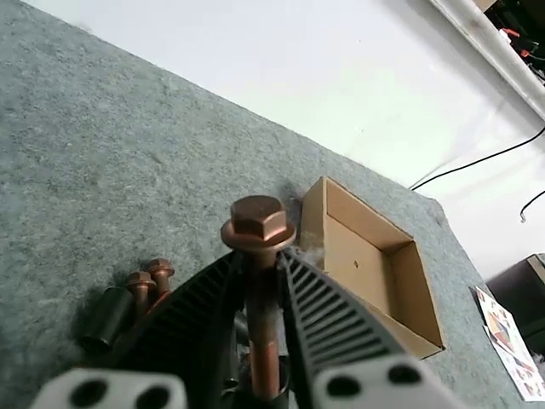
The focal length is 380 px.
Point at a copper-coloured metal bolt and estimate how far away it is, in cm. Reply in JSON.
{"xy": [159, 268], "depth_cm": 22.9}
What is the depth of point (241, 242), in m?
0.108
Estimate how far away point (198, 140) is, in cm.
34.2
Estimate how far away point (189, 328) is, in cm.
9.1
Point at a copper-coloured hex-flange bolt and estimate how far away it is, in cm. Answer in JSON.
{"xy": [258, 230], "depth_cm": 10.5}
